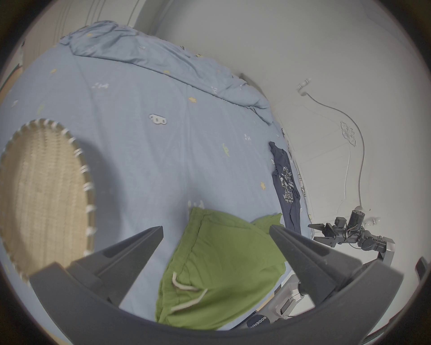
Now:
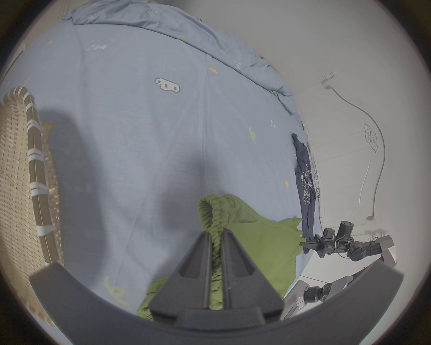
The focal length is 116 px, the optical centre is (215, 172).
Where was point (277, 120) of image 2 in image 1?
[252, 132]
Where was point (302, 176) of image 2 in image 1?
[282, 178]
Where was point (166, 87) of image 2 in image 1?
[157, 121]
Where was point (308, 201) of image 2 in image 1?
[290, 200]
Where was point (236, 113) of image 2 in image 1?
[211, 133]
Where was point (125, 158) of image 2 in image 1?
[134, 173]
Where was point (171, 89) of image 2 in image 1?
[160, 122]
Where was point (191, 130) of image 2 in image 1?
[176, 151]
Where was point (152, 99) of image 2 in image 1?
[148, 132]
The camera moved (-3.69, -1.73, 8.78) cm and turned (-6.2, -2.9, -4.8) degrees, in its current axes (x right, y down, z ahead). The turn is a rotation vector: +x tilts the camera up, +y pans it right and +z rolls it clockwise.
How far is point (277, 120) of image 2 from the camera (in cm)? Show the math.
Match in image 1: (252, 132)
Lens distortion: too large to triangulate
Depth: about 48.0 cm
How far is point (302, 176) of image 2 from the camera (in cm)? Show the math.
Match in image 1: (282, 178)
Lens distortion: too large to triangulate
Depth: about 53.3 cm
